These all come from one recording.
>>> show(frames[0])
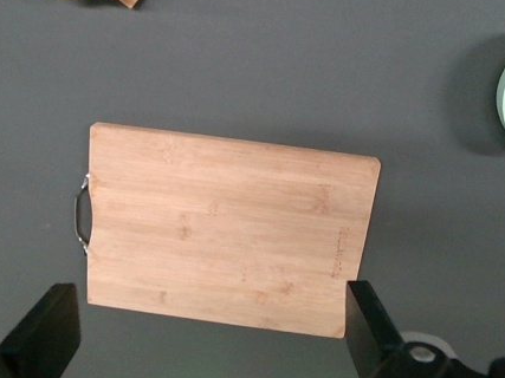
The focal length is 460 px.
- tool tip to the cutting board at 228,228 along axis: 37.6 cm
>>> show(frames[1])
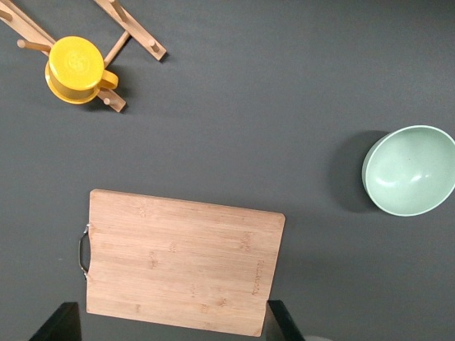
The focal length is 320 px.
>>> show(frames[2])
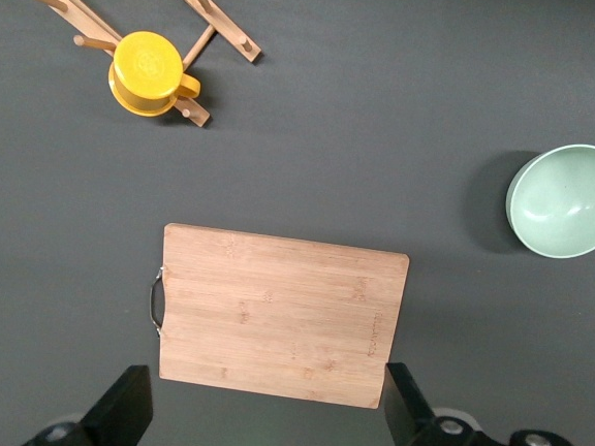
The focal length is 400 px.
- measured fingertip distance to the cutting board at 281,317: 40.2 cm
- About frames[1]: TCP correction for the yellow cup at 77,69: left 13.8 cm, then up 20.7 cm
